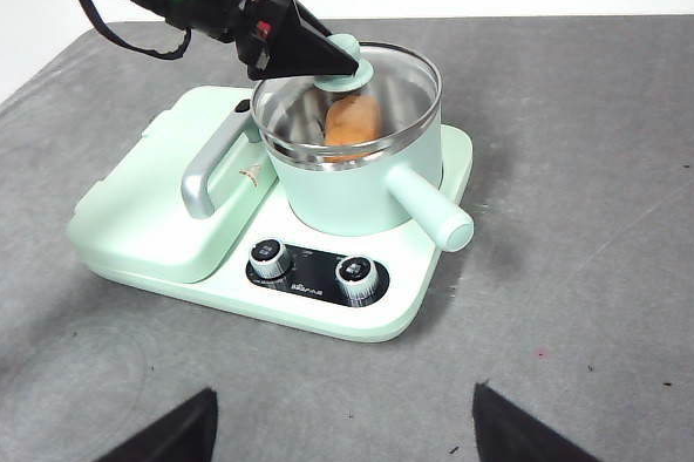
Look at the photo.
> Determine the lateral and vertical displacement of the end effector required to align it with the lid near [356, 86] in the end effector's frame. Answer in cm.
1.2 centimeters to the right, then 6.1 centimeters up
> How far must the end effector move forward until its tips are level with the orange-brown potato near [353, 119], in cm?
35.7 centimeters
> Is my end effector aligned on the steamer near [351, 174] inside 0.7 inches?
Yes
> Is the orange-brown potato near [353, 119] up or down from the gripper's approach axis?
Up
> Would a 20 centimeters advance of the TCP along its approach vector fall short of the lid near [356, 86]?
Yes
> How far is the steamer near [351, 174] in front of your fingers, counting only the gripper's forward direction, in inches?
12.5 inches
